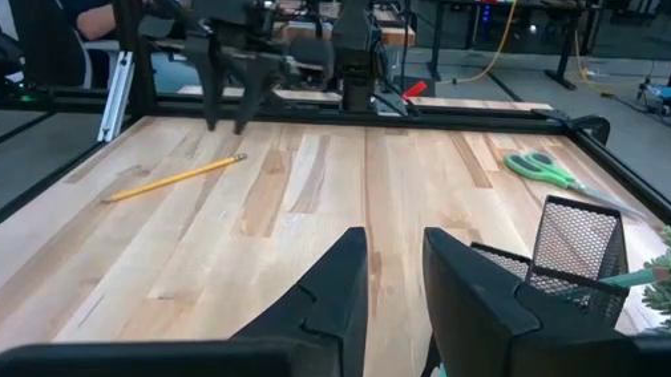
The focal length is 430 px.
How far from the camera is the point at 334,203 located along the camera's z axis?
0.504 m

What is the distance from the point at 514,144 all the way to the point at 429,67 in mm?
3502

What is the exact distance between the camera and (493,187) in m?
0.549

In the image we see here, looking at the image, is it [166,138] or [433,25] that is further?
[433,25]

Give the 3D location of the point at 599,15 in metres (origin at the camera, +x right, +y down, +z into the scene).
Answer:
(2.627, -1.723, 4.057)

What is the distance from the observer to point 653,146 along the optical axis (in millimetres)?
2760

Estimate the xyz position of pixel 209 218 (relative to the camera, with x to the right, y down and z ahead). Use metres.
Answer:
(-0.134, 0.031, 0.473)

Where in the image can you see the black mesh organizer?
(578,247)

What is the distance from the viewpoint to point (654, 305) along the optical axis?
264mm

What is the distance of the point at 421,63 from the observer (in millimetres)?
4096

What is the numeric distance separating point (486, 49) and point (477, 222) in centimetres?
446.9

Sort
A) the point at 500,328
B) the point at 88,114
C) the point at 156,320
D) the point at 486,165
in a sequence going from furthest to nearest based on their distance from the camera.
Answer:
1. the point at 88,114
2. the point at 486,165
3. the point at 156,320
4. the point at 500,328

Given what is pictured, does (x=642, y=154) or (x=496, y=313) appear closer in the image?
(x=496, y=313)

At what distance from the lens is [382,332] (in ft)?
1.109

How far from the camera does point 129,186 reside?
20.90 inches

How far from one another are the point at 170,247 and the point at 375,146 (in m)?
0.336

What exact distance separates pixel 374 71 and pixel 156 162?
1.143ft

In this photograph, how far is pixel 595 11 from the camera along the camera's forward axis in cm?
398.6
